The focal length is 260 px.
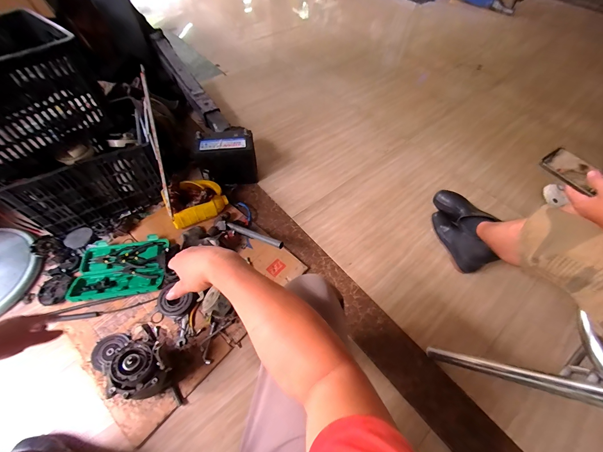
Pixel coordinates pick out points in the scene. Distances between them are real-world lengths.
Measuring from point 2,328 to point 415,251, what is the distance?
1.13m

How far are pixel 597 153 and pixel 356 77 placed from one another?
4.993 feet

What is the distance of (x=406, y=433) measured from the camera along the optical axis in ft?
2.47

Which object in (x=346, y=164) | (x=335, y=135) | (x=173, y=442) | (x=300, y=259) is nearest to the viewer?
(x=173, y=442)

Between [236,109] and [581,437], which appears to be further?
[236,109]

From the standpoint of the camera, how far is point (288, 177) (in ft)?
4.18

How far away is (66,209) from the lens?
3.083ft

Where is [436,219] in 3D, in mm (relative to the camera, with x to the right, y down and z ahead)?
(551, -25, 1079)

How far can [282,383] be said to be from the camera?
32.9 centimetres

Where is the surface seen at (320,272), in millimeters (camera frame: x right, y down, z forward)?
(74, 175, 992)

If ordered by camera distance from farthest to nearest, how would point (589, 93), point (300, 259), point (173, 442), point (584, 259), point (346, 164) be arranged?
point (589, 93) → point (346, 164) → point (300, 259) → point (173, 442) → point (584, 259)

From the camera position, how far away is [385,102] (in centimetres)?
171.5

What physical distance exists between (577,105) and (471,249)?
170.9 cm

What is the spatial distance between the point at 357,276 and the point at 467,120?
1.28 metres

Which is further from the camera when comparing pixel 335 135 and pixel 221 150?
pixel 335 135

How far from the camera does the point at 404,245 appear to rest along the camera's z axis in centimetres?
107.0

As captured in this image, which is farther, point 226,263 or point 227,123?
point 227,123

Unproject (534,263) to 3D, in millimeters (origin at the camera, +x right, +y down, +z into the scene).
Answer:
(495, 79, 561)

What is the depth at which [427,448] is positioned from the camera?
0.74m

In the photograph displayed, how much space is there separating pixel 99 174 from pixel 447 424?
4.471 feet

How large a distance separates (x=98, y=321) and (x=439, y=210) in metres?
1.28

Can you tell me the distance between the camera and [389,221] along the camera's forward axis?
44.69 inches

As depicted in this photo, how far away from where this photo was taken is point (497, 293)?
3.241 feet
